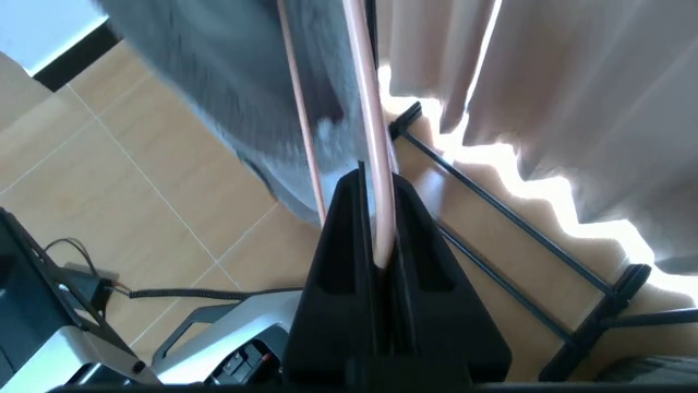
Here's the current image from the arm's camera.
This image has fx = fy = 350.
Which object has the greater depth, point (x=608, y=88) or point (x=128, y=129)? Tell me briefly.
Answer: Point (x=128, y=129), it's more distant.
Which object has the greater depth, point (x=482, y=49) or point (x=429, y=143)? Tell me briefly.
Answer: Point (x=429, y=143), it's more distant.
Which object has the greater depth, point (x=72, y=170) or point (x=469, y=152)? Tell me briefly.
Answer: Point (x=72, y=170), it's more distant.
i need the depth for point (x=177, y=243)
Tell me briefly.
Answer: The depth is 1.110 m.
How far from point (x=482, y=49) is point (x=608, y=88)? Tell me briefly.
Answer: About 0.244 m.
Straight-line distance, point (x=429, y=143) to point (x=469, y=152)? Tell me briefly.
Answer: Close to 0.121 m.
